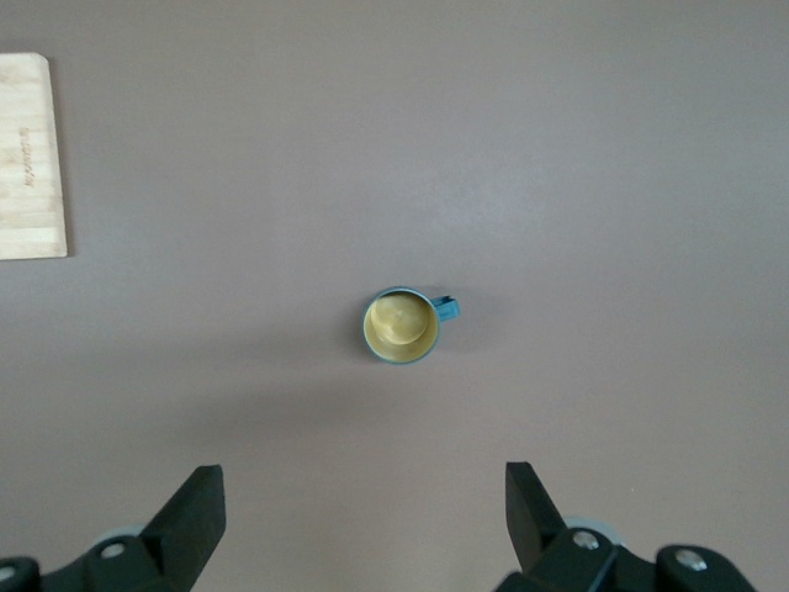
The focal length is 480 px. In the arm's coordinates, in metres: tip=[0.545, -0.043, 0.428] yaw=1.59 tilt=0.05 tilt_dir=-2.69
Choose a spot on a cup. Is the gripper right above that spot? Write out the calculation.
Cup: at (401, 321)
Where the gripper would land: (392, 321)
Error right in the image ≈ 0.011 m
Error up in the image ≈ 0.000 m
Image right, in the arm's axes = (cos(yaw), sin(yaw)) = (cos(1.59), sin(1.59)) = (-0.019, 1.000)
Image up, in the arm's axes = (-sin(yaw), cos(yaw)) = (-1.000, -0.019)
Move = error right * image right + error up * image up = 0.011 * (-0.019, 1.000) + 0.000 * (-1.000, -0.019) = (0.000, 0.011) m
New position = tip + move = (0.545, -0.043) + (0.000, 0.011) = (0.545, -0.032) m
Length of the move = sqrt(0.000^2 + 0.011^2) = 0.011 m
Lined up (within 0.02 m)? 0.011 < 0.02, so yes
